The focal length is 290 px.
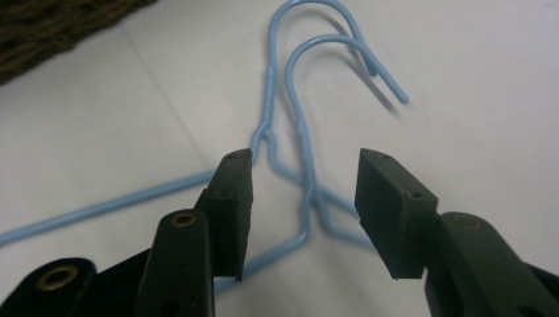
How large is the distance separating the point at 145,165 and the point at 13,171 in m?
0.068

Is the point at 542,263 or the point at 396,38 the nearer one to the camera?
the point at 542,263

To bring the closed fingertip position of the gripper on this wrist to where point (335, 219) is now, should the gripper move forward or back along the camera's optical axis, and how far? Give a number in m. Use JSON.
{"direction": "forward", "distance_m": 0.026}

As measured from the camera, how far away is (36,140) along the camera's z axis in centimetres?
15.0

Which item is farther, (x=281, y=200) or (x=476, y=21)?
(x=476, y=21)

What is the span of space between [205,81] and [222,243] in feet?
0.359

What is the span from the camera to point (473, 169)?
14.4 cm

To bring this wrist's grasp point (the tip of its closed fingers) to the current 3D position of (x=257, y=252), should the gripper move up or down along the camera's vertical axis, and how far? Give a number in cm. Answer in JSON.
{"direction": "down", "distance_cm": 3.8}

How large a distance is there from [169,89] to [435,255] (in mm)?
146

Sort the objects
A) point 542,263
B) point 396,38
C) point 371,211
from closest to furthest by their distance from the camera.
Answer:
point 371,211 → point 542,263 → point 396,38

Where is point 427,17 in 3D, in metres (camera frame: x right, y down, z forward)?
(0.088, -0.082, 0.167)

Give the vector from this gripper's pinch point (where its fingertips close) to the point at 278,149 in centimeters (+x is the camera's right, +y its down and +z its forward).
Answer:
(-0.9, -1.1, 3.5)

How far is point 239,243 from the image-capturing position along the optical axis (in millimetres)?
75

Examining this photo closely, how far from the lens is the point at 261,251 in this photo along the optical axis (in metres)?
0.135

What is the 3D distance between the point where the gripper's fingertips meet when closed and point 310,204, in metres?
0.033

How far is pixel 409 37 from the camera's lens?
0.538 feet

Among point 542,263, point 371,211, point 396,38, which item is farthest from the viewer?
point 396,38

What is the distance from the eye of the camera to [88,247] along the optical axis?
0.446 ft

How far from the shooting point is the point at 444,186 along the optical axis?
0.465 ft

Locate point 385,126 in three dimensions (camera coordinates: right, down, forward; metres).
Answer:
(0.056, -0.017, 0.150)

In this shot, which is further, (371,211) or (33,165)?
(33,165)

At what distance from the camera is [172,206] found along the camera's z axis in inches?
5.54

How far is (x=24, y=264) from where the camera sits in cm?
13.4

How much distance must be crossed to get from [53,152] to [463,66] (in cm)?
22.6

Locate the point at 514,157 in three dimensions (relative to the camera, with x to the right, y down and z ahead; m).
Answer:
(0.120, 0.000, 0.145)

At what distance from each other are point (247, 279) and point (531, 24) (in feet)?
0.694

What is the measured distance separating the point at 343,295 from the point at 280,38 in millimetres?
138
